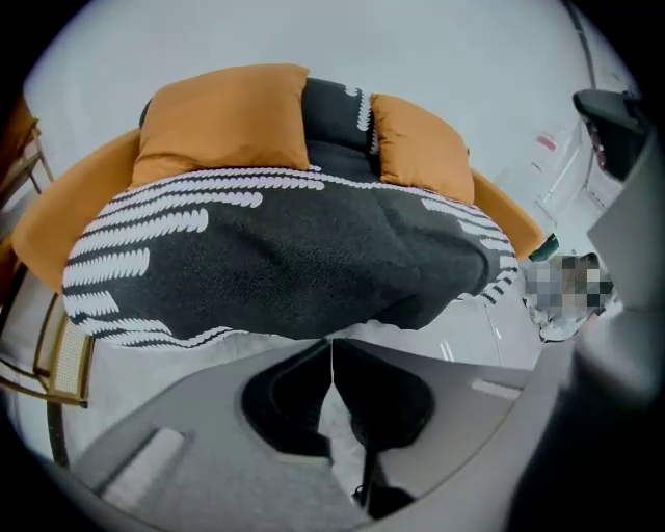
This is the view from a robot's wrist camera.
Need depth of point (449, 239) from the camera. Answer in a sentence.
Relative to the camera, point (449, 239) sits at a depth of 0.318 meters.

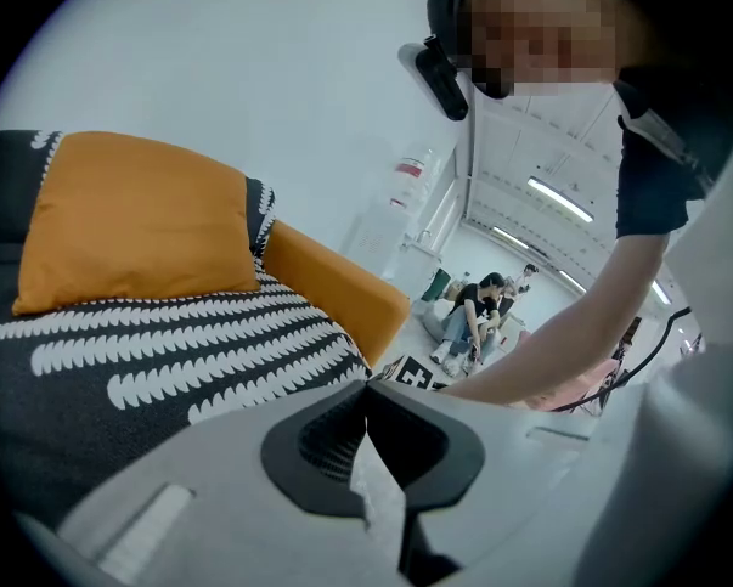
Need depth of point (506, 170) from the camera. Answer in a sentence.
Relative to the camera, point (506, 170) sits at a depth of 2.551 meters.

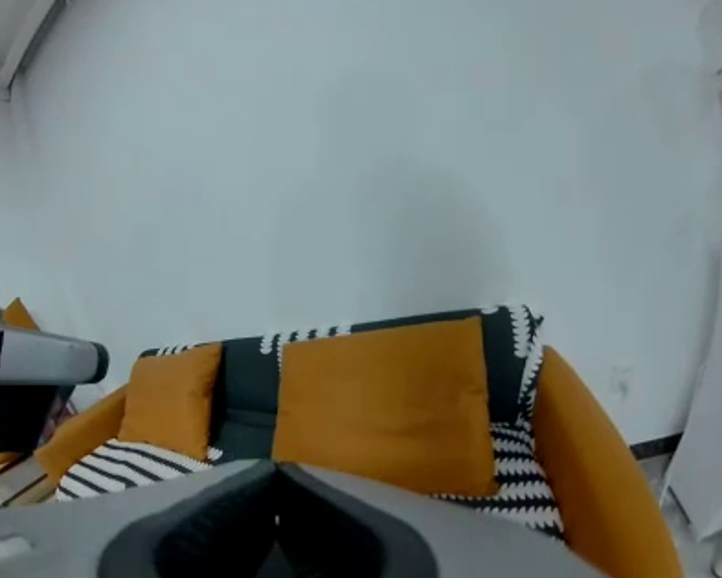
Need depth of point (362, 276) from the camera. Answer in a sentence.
Relative to the camera, point (362, 276) sits at a depth of 0.795 meters.

